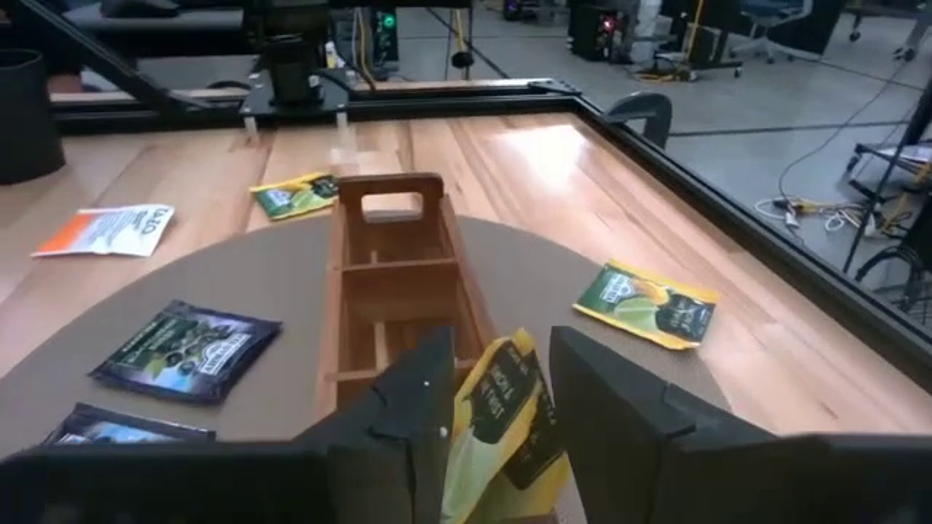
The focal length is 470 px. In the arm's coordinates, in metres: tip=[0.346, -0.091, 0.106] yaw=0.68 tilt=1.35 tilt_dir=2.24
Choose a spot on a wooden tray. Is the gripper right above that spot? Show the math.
Wooden tray: pixel (402, 288)
Where the gripper would land: (492, 497)
Offset right in the image ~ -0.042 m
Offset up in the image ~ 0.136 m
Image right, in the arm's axes = (cos(yaw), sin(yaw)) = (cos(0.68), sin(0.68)) = (0.778, 0.629)
Image up, in the arm's axes = (-sin(yaw), cos(yaw)) = (-0.629, 0.778)
Move = offset right * image right + offset up * image up = -0.042 * (0.778, 0.629) + 0.136 * (-0.629, 0.778) = (-0.118, 0.079) m
New position = tip + move = (0.346, -0.091) + (-0.118, 0.079) = (0.228, -0.012) m
Length of the move = sqrt((-0.118)**2 + 0.079**2) = 0.142 m
Lined up (within 0.02 m)? 0.142 >= 0.02, so no
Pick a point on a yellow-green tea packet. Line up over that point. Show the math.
Yellow-green tea packet: pixel (293, 197)
Where the gripper would land: (492, 497)
Offset right in the image ~ -0.156 m
Offset up in the image ~ 0.298 m
Image right, in the arm's axes = (cos(yaw), sin(yaw)) = (cos(0.68), sin(0.68)) = (0.778, 0.629)
Image up, in the arm's axes = (-sin(yaw), cos(yaw)) = (-0.629, 0.778)
Move = offset right * image right + offset up * image up = -0.156 * (0.778, 0.629) + 0.298 * (-0.629, 0.778) = (-0.309, 0.134) m
New position = tip + move = (0.346, -0.091) + (-0.309, 0.134) = (0.037, 0.043) m
Length of the move = sqrt((-0.309)**2 + 0.134**2) = 0.337 m
Lined up already (within 0.02 m)? 0.337 >= 0.02, so no
